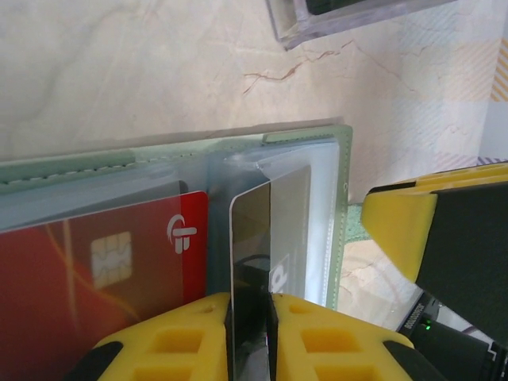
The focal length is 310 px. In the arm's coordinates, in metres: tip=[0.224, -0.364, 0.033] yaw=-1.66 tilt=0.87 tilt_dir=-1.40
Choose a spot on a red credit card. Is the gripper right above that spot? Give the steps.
Red credit card: at (85, 277)
Going straight down, the gripper lands at: (252, 309)
Offset right in the picture ≈ -0.041 m
Offset up in the picture ≈ 0.025 m
Picture right, in the arm's axes = (cos(yaw), sin(yaw)) = (cos(-1.66), sin(-1.66)) = (-0.089, -0.996)
Picture up, in the arm's axes = (-sin(yaw), cos(yaw)) = (0.996, -0.089)
Move = offset right × picture right + offset up × picture up = -0.041 × (-0.089, -0.996) + 0.025 × (0.996, -0.089) = (0.029, 0.039) m
Target = tip + move = (0.224, -0.364) + (0.029, 0.039) = (0.253, -0.325) m
Distance to move = √(0.029² + 0.039²) = 0.049 m
Lined up (within 0.02 m)? 0.049 ≥ 0.02, so no
